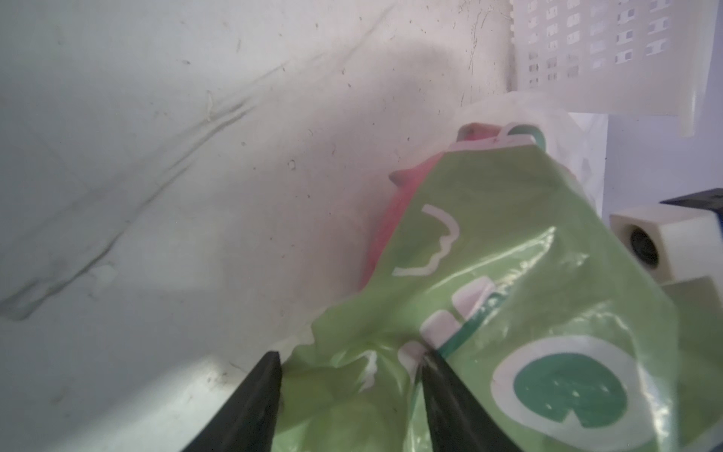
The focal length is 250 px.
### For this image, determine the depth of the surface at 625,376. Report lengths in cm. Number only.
7.8

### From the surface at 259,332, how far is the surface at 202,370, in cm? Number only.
2.4

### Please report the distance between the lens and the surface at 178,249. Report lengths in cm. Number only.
9.5

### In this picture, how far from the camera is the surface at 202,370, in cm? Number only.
10.3

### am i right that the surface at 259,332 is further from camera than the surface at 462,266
yes

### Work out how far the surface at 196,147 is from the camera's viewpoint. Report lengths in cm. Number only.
9.5

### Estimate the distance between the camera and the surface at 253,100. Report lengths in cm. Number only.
10.4

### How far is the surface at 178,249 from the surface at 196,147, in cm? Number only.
3.6

